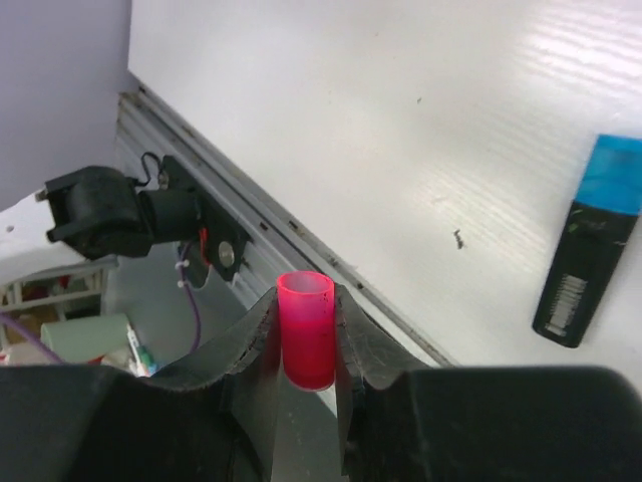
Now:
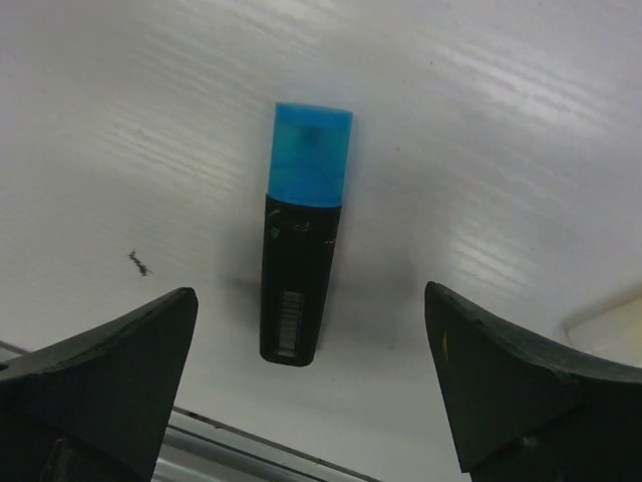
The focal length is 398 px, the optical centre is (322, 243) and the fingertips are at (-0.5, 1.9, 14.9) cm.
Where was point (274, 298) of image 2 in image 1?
[557, 281]
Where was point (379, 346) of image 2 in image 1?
out of view
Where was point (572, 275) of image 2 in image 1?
out of view
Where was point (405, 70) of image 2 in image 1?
out of view
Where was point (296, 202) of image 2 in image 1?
[598, 206]
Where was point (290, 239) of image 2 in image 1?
[584, 234]
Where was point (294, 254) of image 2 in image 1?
[586, 246]
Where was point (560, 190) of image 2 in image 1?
out of view
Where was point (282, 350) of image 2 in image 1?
[552, 327]
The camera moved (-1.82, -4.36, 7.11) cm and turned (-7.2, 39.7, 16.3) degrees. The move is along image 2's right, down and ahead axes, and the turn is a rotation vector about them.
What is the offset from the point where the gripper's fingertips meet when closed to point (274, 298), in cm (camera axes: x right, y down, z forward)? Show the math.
Match in image 1: (557, 281)
Lens distortion: small
With the camera's turn undone = (557, 281) rotated by (7.2, -39.7, -16.3) degrees = (255, 206)
Disparity in y = 206 - 298 = -92 px
Pixels from centre = 206 - 243 = -37 px
Depth = (focal length * move down - pixels from centre * move ahead) / disparity = (398 * (-4.36) - (-37) * 7.11) / (-92) = (-1735.28 - (-263.07)) / (-92) = -1472.21 / (-92) = 16.0 cm
Right of the camera = (x - centre x) * depth / focal length = (274 - 322) * 16.0 / 398 = -1.9 cm
Down from the camera = (y - centre y) * depth / focal length = (298 - 243) * 16.0 / 398 = 2.2 cm
Offset = (right, down, depth) - fingertips = (-1.9, 2.2, 16.0) - (-0.5, 1.9, 14.9) = (-1.4, 0.3, 1.1) cm
If I closed now, would that point be between the fingertips? maybe
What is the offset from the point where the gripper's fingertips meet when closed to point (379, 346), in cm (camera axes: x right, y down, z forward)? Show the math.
Match in image 1: out of view, so can't triangulate
Estimated depth ≈ 17.6 cm
Right of the camera = (x - centre x) * depth / focal length = (379 - 322) * 17.6 / 398 = 2.5 cm
Down from the camera = (y - centre y) * depth / focal length = (346 - 243) * 17.6 / 398 = 4.6 cm
Offset = (right, down, depth) - fingertips = (2.5, 4.6, 17.6) - (-0.5, 1.9, 14.9) = (3.0, 2.7, 2.7) cm
If I closed now, would that point be between the fingertips? no
